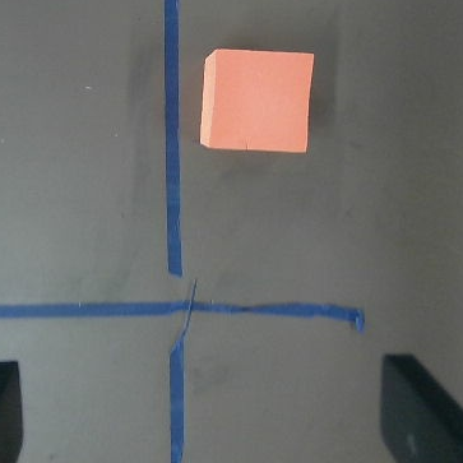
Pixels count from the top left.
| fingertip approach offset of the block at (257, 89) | 20.9 cm |
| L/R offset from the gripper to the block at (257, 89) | 4.9 cm right |
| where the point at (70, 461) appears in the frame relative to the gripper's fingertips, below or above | below |
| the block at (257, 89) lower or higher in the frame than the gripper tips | higher |
